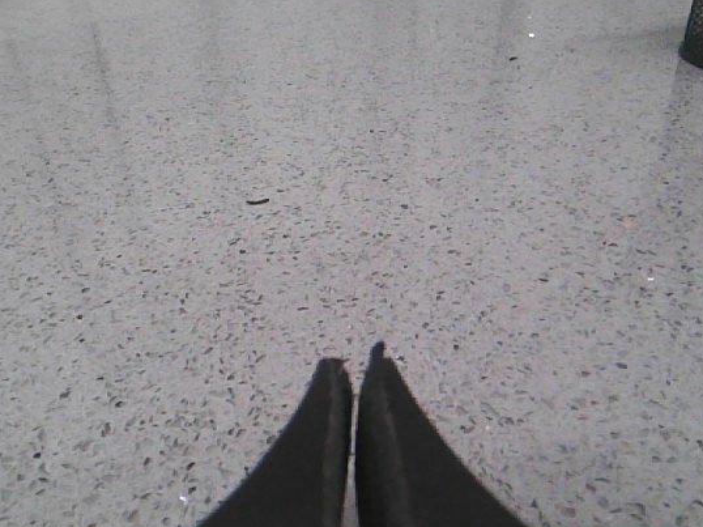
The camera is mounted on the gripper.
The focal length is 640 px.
**Question:** Between the spot at pixel (684,447) and the spot at pixel (38,423), how far is it in meters?
**Answer:** ~0.161 metres

**Question:** Along the viewing direction, how far away is the spot at pixel (333,324) in meters?
**Answer:** ~0.196 metres

**Question:** Compared with the spot at pixel (38,423), is the spot at pixel (67,200) closer to the camera?
**Answer:** no

**Question:** What distance separates the spot at pixel (684,447) from the camera in meters?
**Answer:** ~0.155 metres

**Question:** The spot at pixel (109,523) is how far from the spot at pixel (333,324) in meters?
**Answer:** ~0.078 metres

